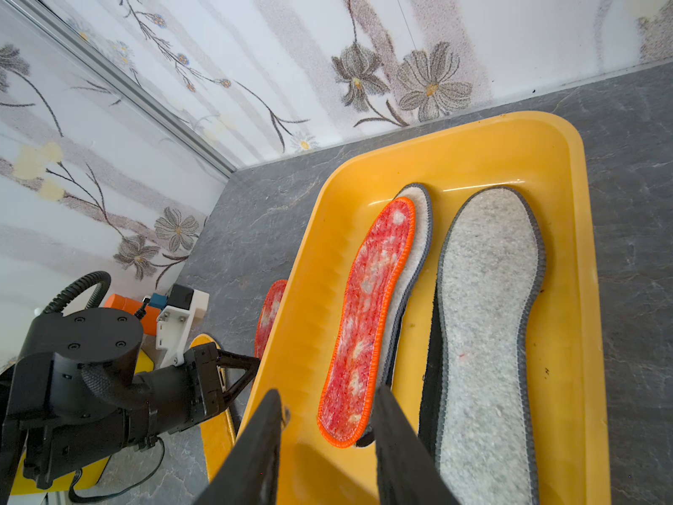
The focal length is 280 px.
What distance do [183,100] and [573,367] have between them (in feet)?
2.52

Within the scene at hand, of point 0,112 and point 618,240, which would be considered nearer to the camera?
point 618,240

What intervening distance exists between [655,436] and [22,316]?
0.88 metres

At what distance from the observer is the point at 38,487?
196 mm

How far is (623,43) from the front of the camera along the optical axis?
0.28 m

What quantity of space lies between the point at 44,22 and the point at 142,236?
0.42 m

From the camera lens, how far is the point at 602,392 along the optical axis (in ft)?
0.49

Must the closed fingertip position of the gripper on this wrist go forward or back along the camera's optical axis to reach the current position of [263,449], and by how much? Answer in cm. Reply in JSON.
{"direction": "back", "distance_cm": 2.3}

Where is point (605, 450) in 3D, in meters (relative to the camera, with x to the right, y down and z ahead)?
(0.124, 0.085, 0.140)

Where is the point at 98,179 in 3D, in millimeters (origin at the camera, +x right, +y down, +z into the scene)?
(-529, -151, 600)

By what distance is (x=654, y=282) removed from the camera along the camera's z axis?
20.7cm

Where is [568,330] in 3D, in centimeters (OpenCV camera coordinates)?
(16.3, 5.1, 21.1)

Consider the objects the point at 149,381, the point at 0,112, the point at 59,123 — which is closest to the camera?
the point at 149,381

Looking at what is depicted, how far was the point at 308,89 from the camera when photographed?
0.47 metres

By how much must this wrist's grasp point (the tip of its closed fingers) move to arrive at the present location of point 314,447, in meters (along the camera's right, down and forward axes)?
(-0.018, 0.133, 0.192)

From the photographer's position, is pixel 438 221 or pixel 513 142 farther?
pixel 438 221

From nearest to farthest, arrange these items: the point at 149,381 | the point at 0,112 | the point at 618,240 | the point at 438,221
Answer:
the point at 618,240
the point at 149,381
the point at 438,221
the point at 0,112

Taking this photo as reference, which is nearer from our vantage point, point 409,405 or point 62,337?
point 62,337

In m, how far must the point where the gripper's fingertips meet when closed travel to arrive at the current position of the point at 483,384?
0.17

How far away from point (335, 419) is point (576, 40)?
418 millimetres

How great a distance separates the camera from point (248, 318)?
1.482 feet

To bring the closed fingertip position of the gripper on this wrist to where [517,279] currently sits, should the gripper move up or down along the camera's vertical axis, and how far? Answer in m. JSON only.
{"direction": "up", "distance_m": 0.028}

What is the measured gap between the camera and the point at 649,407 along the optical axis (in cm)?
18.5

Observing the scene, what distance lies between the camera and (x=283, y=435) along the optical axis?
0.943 ft

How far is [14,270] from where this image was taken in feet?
1.70

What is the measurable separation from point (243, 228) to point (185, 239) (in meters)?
0.27

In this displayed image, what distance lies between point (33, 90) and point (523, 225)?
0.83 m
